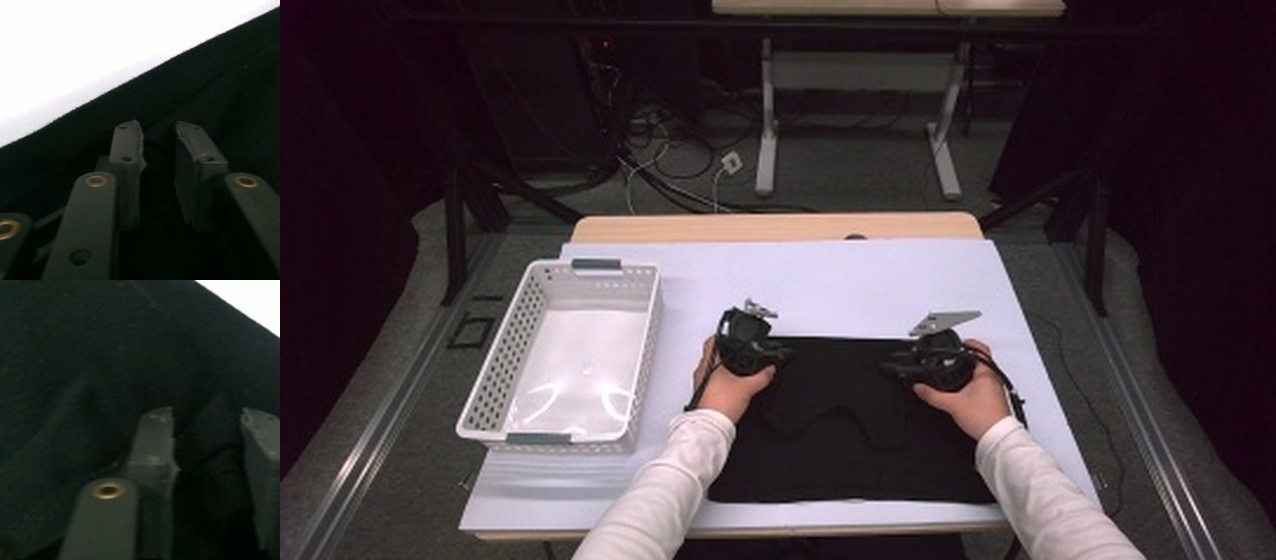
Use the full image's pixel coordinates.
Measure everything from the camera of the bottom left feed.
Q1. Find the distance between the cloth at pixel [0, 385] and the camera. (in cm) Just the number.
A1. 15.4

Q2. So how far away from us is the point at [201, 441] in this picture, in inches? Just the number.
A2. 4.1

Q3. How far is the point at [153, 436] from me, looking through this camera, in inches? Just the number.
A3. 3.6

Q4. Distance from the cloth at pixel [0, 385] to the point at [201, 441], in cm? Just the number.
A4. 9.5

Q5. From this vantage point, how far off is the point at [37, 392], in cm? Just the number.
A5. 14.7

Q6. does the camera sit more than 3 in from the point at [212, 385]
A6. Yes.

